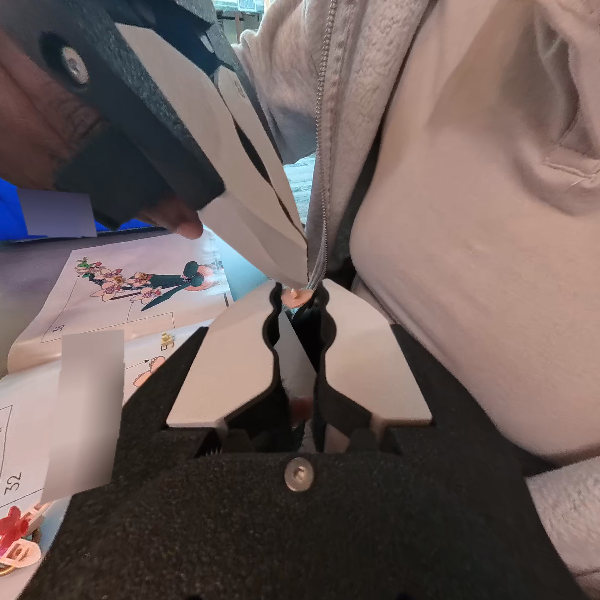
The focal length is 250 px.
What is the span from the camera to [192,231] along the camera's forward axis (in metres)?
0.122

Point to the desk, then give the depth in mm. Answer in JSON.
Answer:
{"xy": [29, 269], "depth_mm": 294}

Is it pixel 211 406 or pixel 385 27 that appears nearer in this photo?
pixel 211 406

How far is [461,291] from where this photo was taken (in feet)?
0.490

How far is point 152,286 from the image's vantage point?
10.63 inches

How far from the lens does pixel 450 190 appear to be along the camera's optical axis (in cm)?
14.8

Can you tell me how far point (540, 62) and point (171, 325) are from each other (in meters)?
0.281

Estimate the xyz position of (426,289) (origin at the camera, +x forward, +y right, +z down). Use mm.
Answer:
(170, 86, -7)

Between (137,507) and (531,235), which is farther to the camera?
(531,235)

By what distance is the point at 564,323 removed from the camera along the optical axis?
113mm

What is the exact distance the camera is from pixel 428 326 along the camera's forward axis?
0.572 ft

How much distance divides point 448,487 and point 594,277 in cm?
11.9

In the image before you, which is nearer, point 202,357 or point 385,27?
point 202,357

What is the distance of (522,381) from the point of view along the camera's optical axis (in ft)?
0.420

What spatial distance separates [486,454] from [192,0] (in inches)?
6.46

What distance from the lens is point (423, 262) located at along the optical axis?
16.8 centimetres

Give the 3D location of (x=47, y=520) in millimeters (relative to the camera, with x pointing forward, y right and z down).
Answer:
(130, -130, 114)
